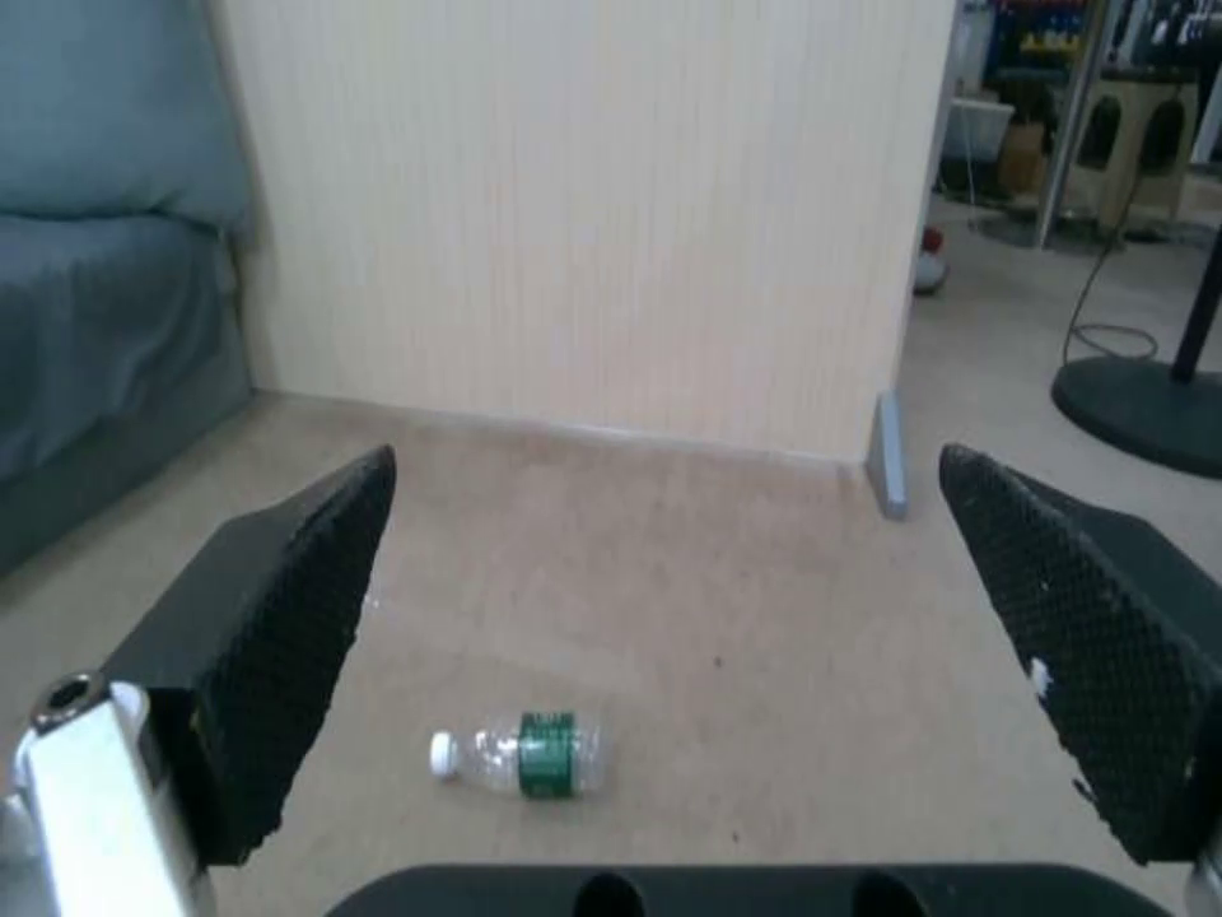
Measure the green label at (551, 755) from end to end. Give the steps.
True span ~ 5.4 cm
Endpoints: (518, 755), (572, 755)
Apparent span = 572 - 518 = 54 px
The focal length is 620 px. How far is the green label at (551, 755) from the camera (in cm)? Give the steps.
Depth = focal length * true span / apparent span = 620 * 5.4 / 54 = 62.0 cm
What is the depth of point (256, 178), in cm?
114.9
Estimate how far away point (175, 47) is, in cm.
99.1
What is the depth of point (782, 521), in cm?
101.1
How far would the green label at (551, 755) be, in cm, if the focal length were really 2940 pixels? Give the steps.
Depth = focal length * true span / apparent span = 2940 * 5.4 / 54 = 294.0 cm
